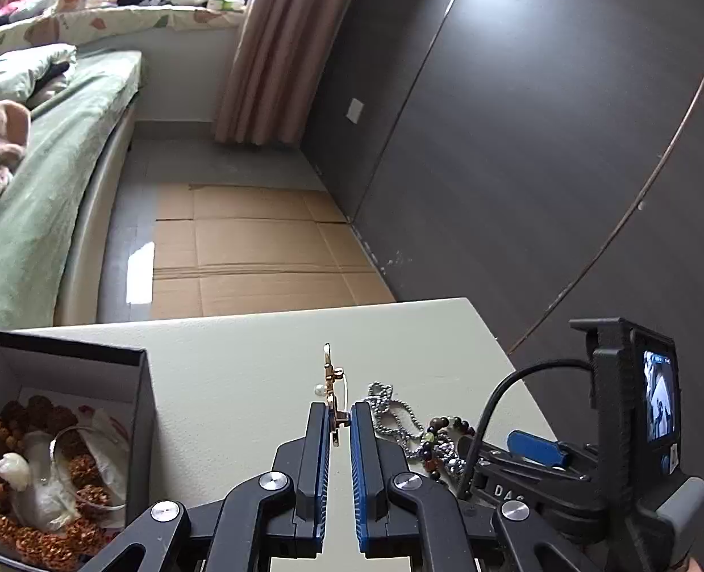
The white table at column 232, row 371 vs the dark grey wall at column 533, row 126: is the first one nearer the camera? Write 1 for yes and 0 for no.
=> 1
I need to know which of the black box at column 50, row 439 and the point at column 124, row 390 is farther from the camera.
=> The point at column 124, row 390
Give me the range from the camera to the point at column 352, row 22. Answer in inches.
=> 47.1 in
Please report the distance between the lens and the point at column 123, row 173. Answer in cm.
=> 106.5 cm
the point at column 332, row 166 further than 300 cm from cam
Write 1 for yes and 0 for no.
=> 0
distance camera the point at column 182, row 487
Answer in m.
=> 0.150 m
